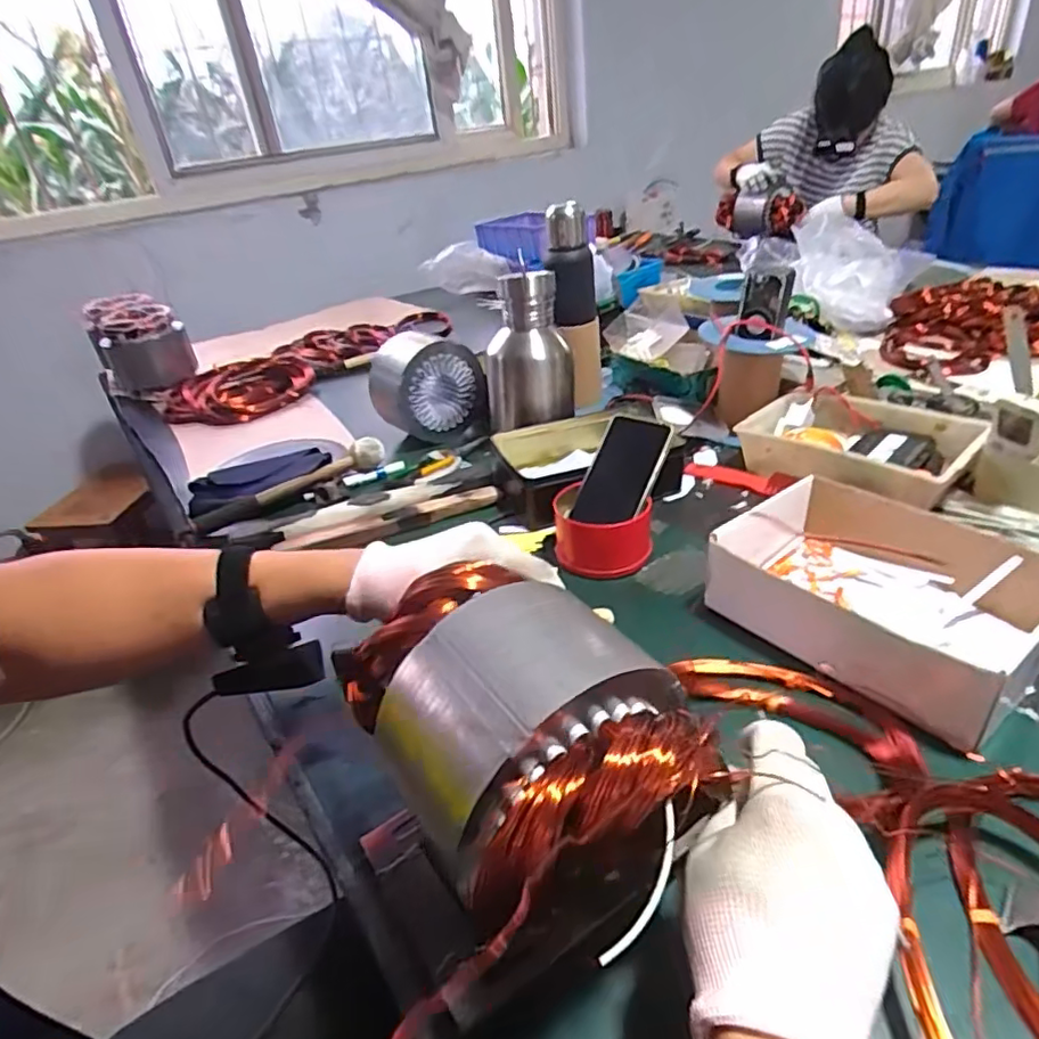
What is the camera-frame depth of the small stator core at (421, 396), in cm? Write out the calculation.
Opposite edges: (369, 390), (487, 390)
Actual span parallel to the image plane ≈ 18.5 cm
Apparent span = 487 − 369 = 118 px
Focal length ≈ 650 px
Depth = focal length × actual span ÷ apparent span = 650 × 18.5 ÷ 118 = 101.9 cm
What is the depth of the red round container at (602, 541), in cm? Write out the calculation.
Opposite edges: (555, 532), (651, 532)
Actual span parallel to the image plane ≈ 10.4 cm
Apparent span = 651 − 555 = 96 px
Depth = focal length × actual span ÷ apparent span = 650 × 10.4 ÷ 96 = 70.4 cm
